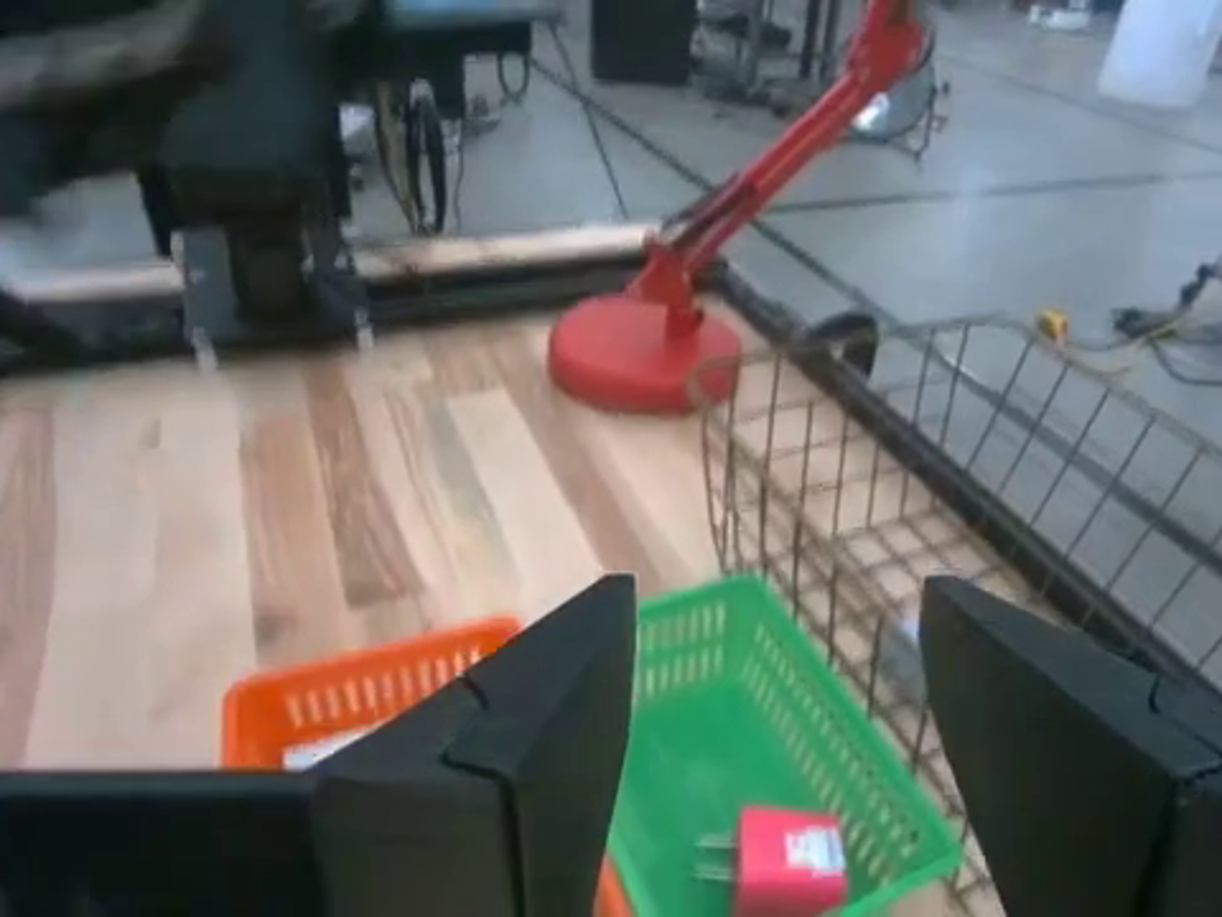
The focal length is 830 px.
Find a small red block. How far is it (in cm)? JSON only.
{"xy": [793, 864], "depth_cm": 29.1}
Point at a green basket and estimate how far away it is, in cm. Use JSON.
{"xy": [754, 729], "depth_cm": 37.5}
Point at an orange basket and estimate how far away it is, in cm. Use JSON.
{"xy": [296, 704], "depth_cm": 31.4}
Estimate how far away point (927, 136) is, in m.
4.330
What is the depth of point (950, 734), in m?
0.096
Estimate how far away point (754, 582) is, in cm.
37.6
